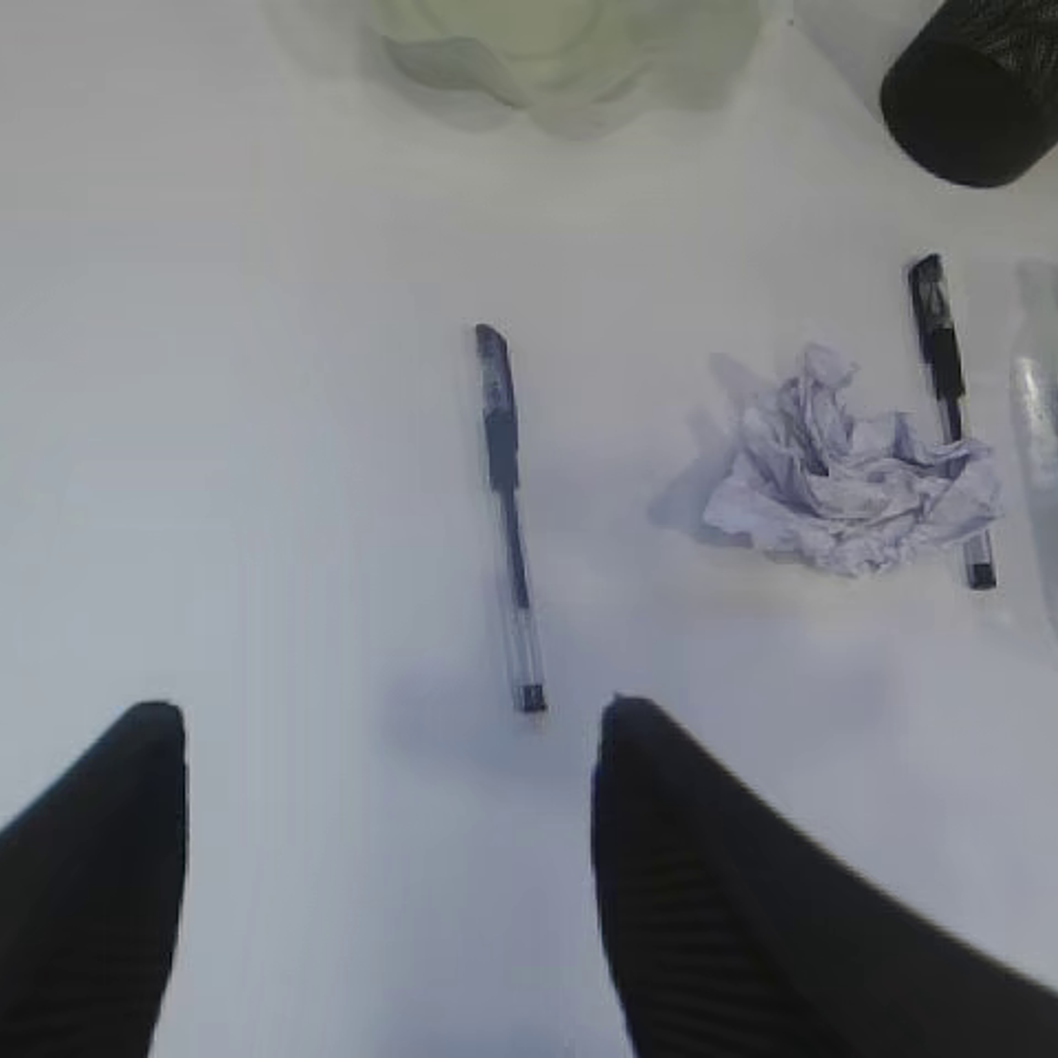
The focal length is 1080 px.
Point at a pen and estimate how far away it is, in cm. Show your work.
Pixel: (499, 402)
Edge pixels: (491, 328), (530, 712)
Apparent size = √((530 − 491)² + (712 − 328)²) = 386 px
True size ≈ 14.9 cm
Depth = focal length × true size / apparent size = 1080 × 14.9 / 386 = 41.7 cm
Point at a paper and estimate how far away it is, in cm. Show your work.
Pixel: (838, 490)
Edge pixels: (743, 421), (947, 545)
Apparent size = √((947 − 743)² + (545 − 421)²) = 239 px
True size ≈ 9.0 cm
Depth = focal length × true size / apparent size = 1080 × 9.0 / 239 = 40.7 cm
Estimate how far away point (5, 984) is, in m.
0.069
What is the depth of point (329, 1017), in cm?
33.5
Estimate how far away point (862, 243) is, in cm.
48.3
